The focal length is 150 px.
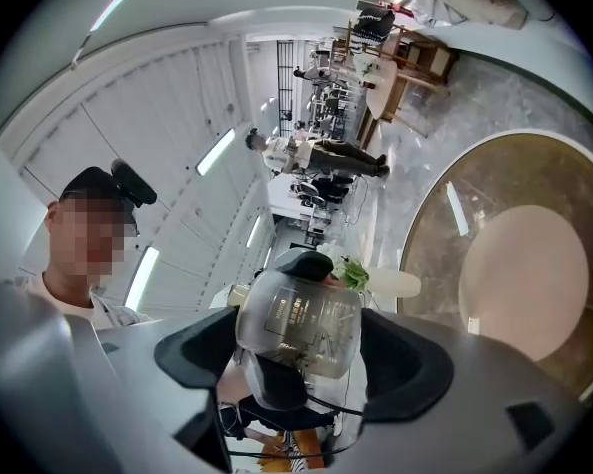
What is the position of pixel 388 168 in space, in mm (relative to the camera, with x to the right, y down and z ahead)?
(1151, -852, 1617)

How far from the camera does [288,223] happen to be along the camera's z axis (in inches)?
220.03

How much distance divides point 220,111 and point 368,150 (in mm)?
2939

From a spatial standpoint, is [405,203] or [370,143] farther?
[370,143]

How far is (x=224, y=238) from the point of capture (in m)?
3.83

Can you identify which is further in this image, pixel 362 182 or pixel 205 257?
pixel 205 257

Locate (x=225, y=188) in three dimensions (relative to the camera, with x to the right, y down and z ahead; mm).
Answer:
(-1688, -1153, 3284)

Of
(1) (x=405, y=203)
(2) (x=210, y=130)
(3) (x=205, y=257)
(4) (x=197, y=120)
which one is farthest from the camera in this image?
(3) (x=205, y=257)

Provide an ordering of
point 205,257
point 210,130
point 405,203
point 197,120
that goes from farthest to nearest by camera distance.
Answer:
point 205,257 → point 210,130 → point 197,120 → point 405,203

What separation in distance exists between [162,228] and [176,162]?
101.6 cm

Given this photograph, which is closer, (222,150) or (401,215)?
(401,215)

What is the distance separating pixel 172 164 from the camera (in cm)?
169.3

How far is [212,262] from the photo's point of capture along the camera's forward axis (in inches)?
137.48

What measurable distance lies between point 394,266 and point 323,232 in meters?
4.30

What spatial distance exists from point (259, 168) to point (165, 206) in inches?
125.47

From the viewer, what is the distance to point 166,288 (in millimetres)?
2069

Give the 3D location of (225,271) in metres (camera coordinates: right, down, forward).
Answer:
(-2.116, 1.037, 4.190)

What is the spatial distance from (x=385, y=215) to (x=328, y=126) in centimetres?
343.7

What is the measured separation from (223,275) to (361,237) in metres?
3.84

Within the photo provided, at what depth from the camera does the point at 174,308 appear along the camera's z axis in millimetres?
2283

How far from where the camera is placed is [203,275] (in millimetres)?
3181

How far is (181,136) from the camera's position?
165.0 cm

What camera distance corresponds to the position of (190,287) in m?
2.75
